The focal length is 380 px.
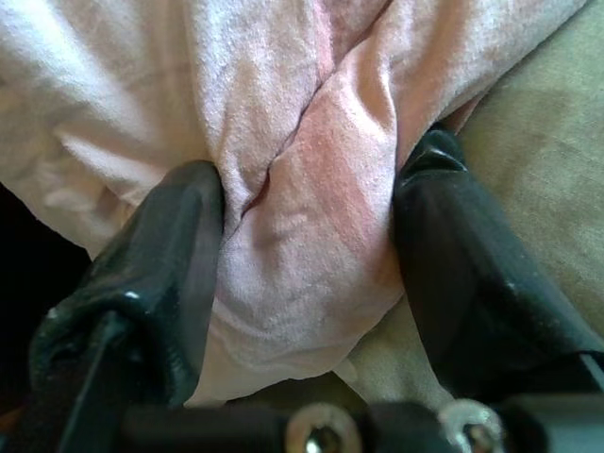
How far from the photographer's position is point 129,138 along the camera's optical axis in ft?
0.332

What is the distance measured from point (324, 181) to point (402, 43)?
0.032 m

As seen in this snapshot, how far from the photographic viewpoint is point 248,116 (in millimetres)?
83

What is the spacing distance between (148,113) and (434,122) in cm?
7.1

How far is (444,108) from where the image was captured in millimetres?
76

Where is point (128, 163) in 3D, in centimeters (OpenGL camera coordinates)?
(-4.8, 1.7, -10.6)

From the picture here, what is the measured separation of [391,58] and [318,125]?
20 millimetres

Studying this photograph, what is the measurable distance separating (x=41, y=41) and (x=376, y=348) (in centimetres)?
11.6

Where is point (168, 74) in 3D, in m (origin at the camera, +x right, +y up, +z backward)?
(-0.033, 0.037, -0.093)

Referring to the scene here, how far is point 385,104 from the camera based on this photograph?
7.6 centimetres

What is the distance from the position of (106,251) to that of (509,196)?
0.082m

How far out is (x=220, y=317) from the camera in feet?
0.307

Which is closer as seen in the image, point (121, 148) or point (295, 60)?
point (295, 60)

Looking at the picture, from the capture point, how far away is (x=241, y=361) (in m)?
0.104

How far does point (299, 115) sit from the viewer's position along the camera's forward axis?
0.085 m

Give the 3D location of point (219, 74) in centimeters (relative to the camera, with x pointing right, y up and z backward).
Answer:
(-1.8, 3.2, -8.1)

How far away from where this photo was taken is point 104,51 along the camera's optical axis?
9.4cm

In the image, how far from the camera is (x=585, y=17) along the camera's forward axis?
7.9 cm

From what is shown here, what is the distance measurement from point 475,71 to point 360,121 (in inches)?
0.94

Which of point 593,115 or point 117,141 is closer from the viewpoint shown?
point 593,115

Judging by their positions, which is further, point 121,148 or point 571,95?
point 121,148
